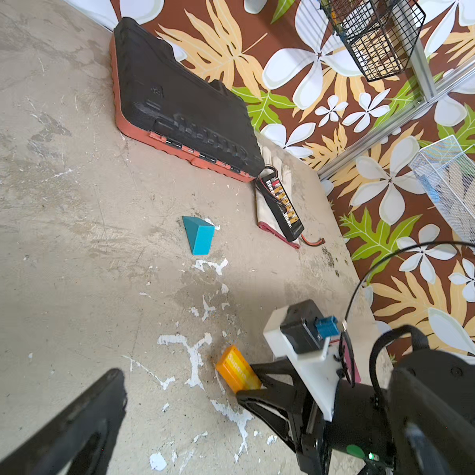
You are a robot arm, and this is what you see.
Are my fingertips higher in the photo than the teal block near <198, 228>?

No

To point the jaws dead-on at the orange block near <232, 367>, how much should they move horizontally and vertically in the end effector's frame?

Left by 2.4 centimetres; down by 16.9 centimetres

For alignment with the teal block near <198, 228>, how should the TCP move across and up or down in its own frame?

Left by 7.4 centimetres; down by 6.7 centimetres

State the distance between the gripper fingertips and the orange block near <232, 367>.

Roughly 22.2 centimetres

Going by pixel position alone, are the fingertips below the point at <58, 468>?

No

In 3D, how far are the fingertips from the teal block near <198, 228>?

Roughly 28.3 centimetres

